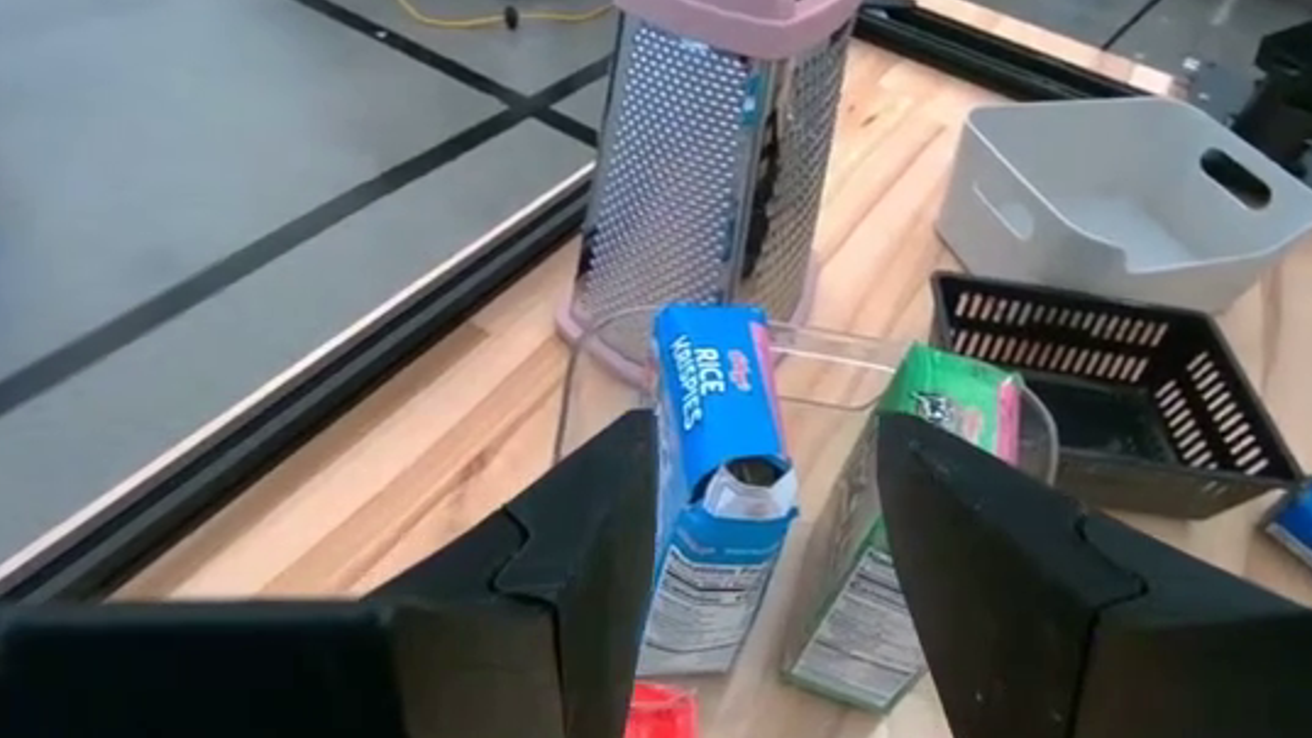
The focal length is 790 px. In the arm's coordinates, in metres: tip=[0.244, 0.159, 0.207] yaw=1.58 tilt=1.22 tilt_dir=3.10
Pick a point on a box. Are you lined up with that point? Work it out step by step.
Box: pixel (729, 480)
Going straight down, the gripper lands at: (693, 733)
Error right in the image ≈ 0.008 m
Error up in the image ≈ 0.060 m
Image right, in the arm's axes = (cos(yaw), sin(yaw)) = (cos(1.58), sin(1.58)) = (-0.009, 1.000)
Image up, in the arm's axes = (-sin(yaw), cos(yaw)) = (-1.000, -0.009)
Move = error right * image right + error up * image up = 0.008 * (-0.009, 1.000) + 0.060 * (-1.000, -0.009) = (-0.060, 0.007) m
Target = tip + move = (0.244, 0.159) + (-0.060, 0.007) = (0.184, 0.166) m
Length of the move = sqrt((-0.060)^2 + 0.007^2) = 0.060 m
Lined up (within 0.02 m)? 0.060 >= 0.02, so no
